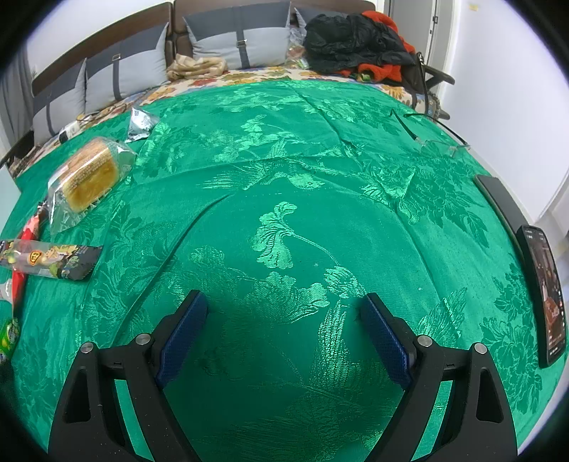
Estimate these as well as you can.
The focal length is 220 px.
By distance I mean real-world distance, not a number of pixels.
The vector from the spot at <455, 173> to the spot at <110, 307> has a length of 37.2 centimetres.
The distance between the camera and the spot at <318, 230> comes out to 15.0 centimetres.
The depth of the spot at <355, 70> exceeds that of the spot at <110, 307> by 63.8 centimetres.
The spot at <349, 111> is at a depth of 29.9 centimetres.
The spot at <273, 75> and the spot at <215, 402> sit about 100.6 centimetres from each other.
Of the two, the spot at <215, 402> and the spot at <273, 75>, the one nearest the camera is the spot at <215, 402>.
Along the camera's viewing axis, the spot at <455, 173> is 20.7 centimetres out.
